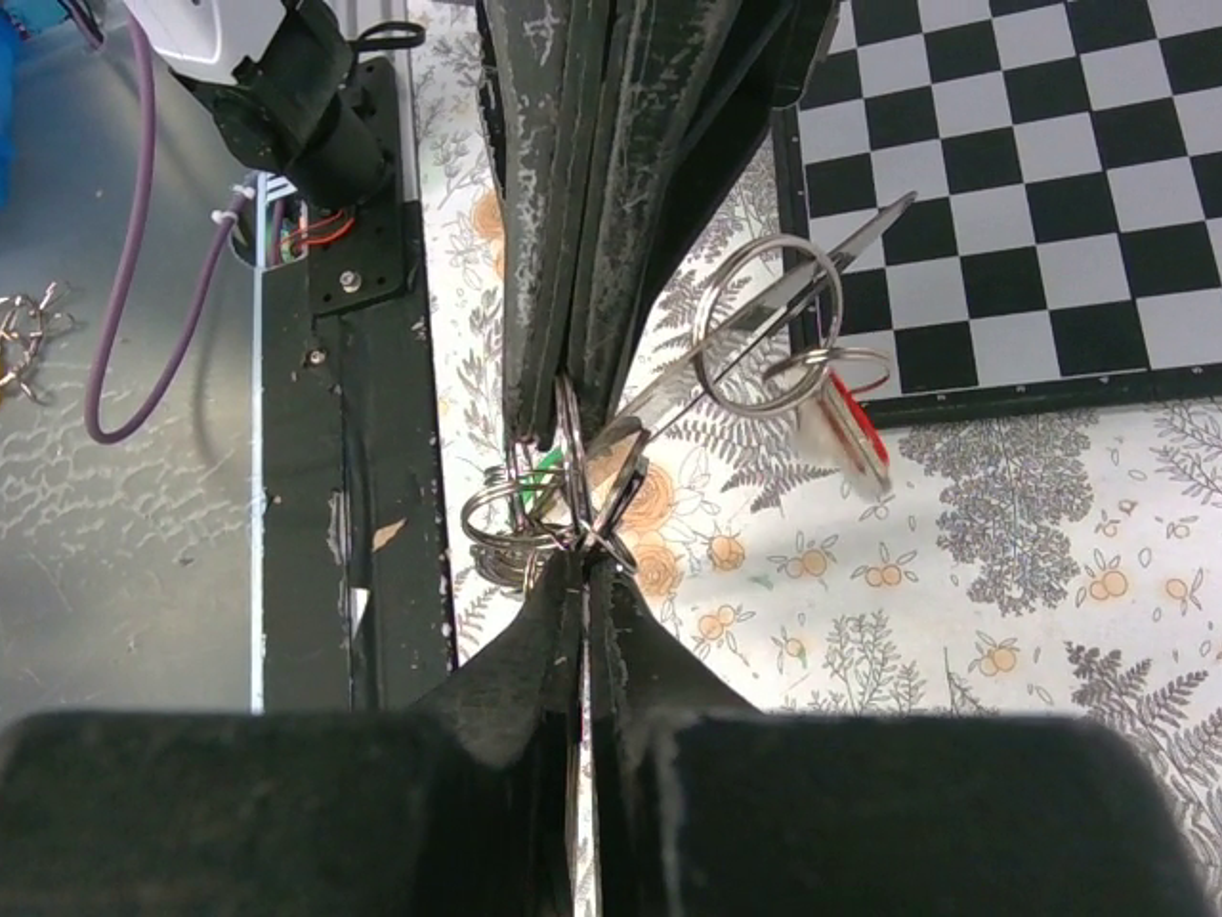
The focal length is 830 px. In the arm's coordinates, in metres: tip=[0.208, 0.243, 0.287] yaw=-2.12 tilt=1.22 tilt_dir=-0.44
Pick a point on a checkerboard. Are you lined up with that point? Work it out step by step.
Checkerboard: at (1138, 253)
Where the gripper would land if it went straight down: (760, 683)
Offset right in the picture ≈ 0.196 m
Offset up in the picture ≈ 0.190 m
Picture right, in the arm's axes = (cos(yaw), sin(yaw)) = (cos(-2.12), sin(-2.12)) = (-0.522, -0.853)
Picture up, in the arm's axes = (-sin(yaw), cos(yaw)) = (0.853, -0.522)
Move = offset right * picture right + offset up * picture up = 0.196 * (-0.522, -0.853) + 0.190 * (0.853, -0.522) = (0.060, -0.266) m
Target = tip + move = (0.208, 0.243) + (0.060, -0.266) = (0.268, -0.023) m
Distance to move = sqrt(0.060^2 + (-0.266)^2) = 0.273 m
Lined up (within 0.02 m)? 0.273 >= 0.02, so no
